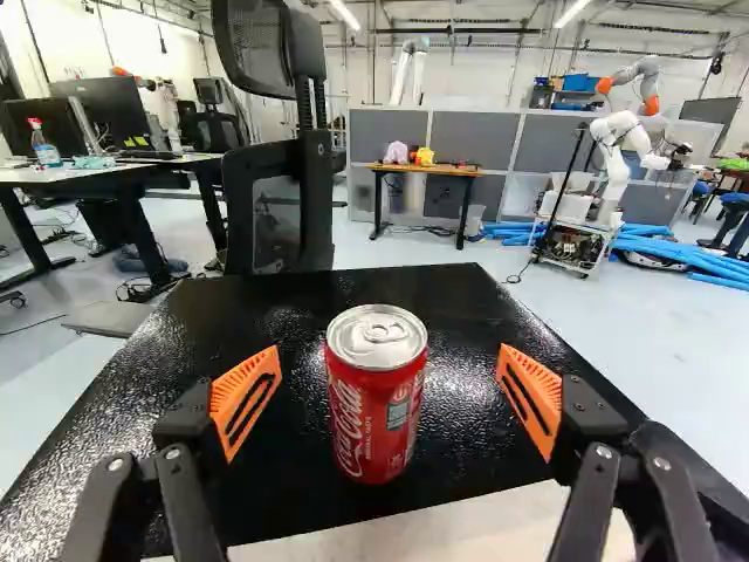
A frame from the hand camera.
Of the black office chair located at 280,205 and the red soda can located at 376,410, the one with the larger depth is the black office chair.
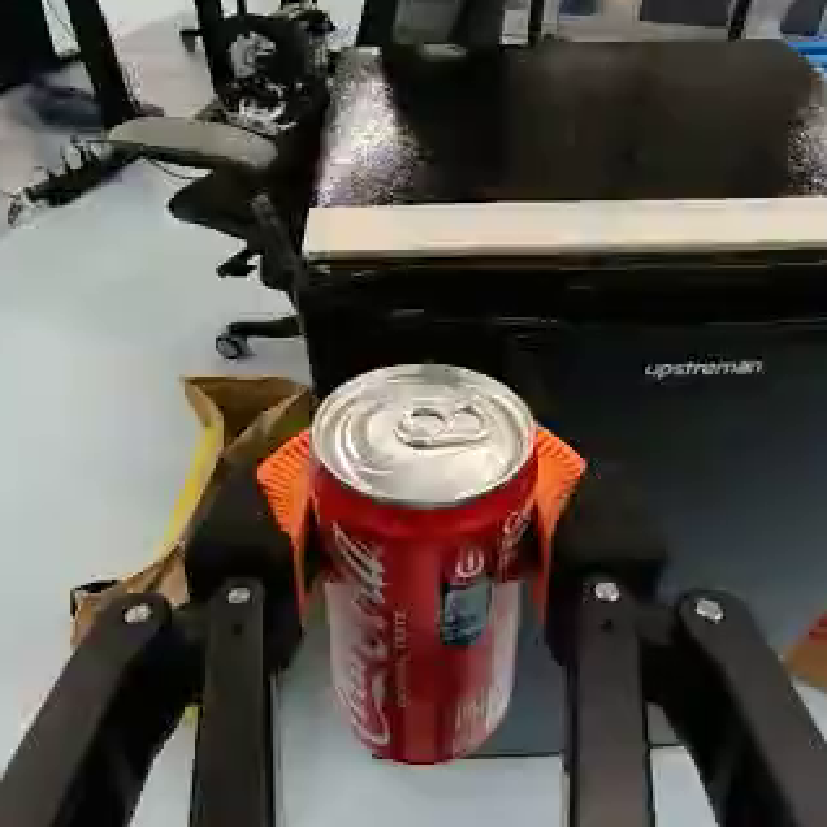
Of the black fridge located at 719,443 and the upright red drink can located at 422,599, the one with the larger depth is the black fridge.
